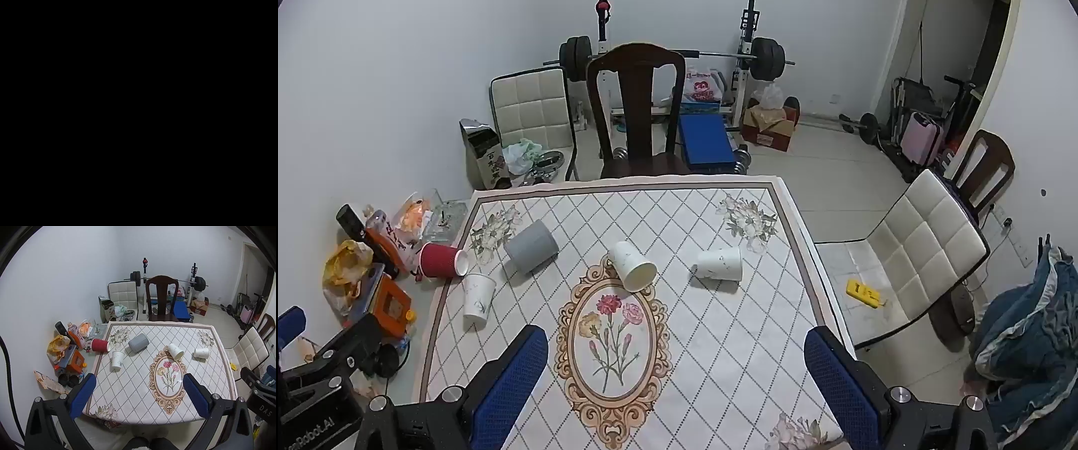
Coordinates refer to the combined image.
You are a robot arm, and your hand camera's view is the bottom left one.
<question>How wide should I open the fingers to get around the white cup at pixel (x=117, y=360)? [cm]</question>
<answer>5.9 cm</answer>
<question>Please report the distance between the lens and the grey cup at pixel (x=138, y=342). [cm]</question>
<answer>61.3 cm</answer>
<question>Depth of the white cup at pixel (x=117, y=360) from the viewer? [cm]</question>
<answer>56.3 cm</answer>
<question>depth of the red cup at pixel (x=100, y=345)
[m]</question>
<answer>0.626 m</answer>
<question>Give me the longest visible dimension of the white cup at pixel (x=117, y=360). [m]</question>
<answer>0.099 m</answer>
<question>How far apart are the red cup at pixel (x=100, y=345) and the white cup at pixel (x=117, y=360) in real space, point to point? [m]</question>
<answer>0.159 m</answer>
